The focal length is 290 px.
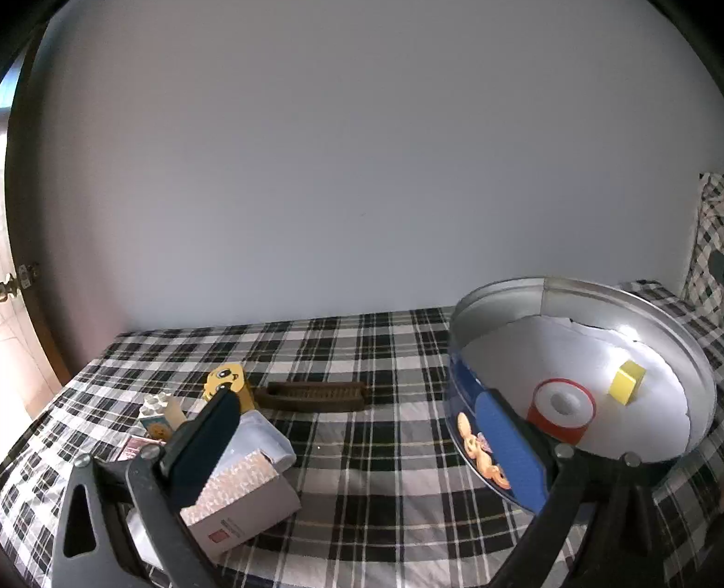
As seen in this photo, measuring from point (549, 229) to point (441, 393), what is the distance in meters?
0.299

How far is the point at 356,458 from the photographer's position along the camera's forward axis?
0.181 metres

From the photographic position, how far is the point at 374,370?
0.279m

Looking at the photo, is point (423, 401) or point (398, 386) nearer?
point (423, 401)

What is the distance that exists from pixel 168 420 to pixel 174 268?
0.952ft

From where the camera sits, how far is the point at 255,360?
316 mm

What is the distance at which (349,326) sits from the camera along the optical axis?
0.371 meters

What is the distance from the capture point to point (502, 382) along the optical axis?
221 millimetres

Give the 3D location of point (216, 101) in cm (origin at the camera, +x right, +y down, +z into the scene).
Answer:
(-20.1, -27.7, 29.3)

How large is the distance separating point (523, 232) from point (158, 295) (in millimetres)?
593

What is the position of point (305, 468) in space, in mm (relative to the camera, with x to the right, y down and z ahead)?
(-40, 125, 174)

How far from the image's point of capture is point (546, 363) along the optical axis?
234mm

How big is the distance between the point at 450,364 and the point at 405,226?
0.707 feet

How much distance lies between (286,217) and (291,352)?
0.176m

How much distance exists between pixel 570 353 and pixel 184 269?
0.538 m

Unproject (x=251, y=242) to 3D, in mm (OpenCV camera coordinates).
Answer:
(-154, -73, 371)

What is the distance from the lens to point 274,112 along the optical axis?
0.995 feet

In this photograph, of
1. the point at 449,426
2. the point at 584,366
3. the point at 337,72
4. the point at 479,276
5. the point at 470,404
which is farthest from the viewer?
the point at 479,276

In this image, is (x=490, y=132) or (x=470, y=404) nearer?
(x=470, y=404)

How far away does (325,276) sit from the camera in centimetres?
38.6

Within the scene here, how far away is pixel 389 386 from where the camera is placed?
254mm

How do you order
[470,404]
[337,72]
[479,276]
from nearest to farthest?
[470,404] < [337,72] < [479,276]

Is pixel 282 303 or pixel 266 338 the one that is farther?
pixel 282 303
